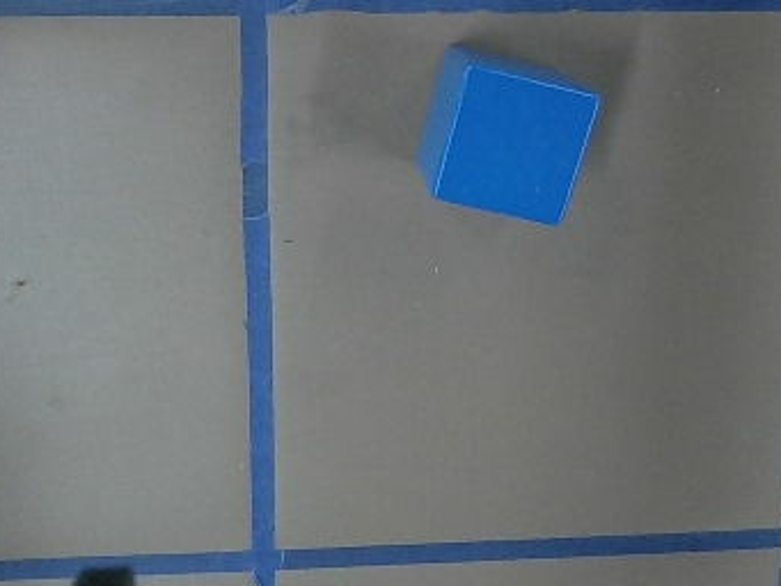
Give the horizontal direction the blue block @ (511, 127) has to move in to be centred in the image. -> left
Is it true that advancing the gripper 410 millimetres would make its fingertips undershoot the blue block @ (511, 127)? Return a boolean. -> false
